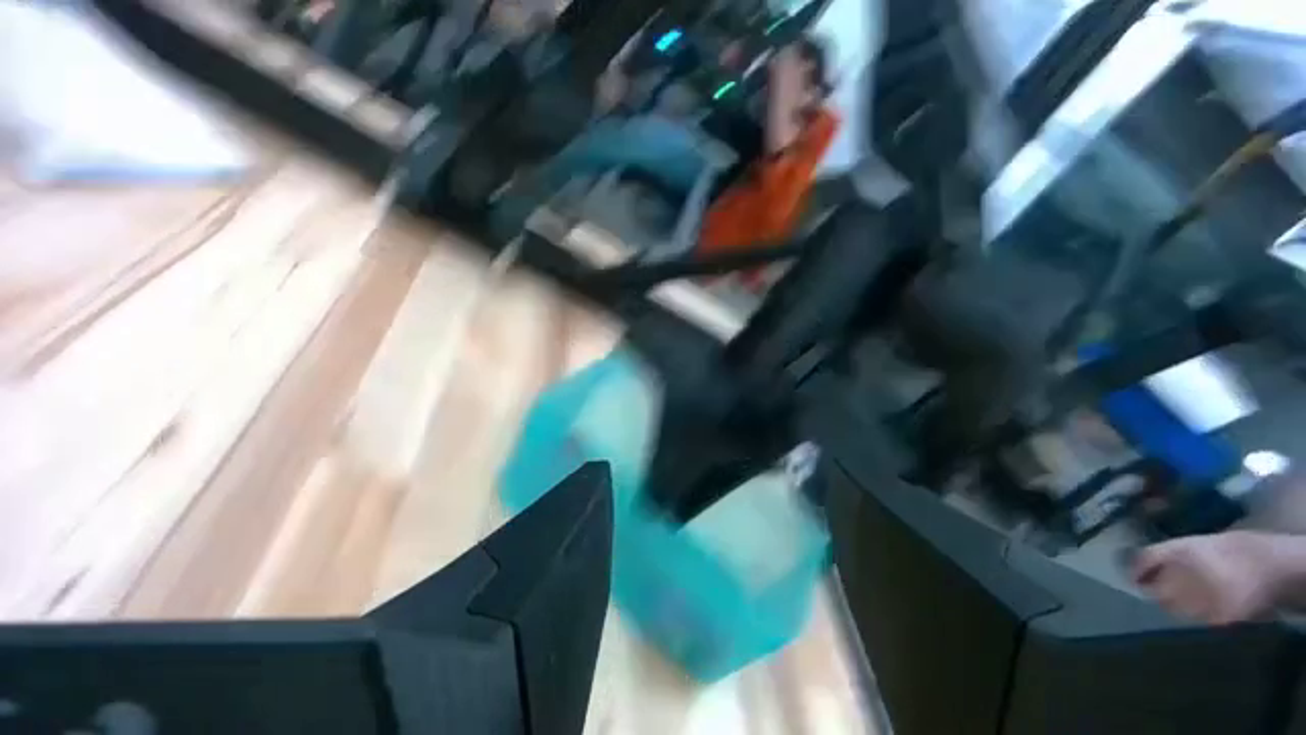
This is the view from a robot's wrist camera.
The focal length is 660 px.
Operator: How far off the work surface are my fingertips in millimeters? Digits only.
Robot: 209
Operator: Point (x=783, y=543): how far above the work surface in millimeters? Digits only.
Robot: 56
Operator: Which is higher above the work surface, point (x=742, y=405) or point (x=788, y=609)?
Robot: point (x=742, y=405)
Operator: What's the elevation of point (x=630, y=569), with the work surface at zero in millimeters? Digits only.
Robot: 28
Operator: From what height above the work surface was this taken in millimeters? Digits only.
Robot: 263
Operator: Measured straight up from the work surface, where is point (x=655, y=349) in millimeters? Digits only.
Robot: 140
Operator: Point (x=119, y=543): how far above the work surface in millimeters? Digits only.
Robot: 0
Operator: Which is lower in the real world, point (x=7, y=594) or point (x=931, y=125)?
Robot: point (x=7, y=594)
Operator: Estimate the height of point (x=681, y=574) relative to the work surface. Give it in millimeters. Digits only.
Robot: 50
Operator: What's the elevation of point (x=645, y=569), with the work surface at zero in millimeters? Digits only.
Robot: 35
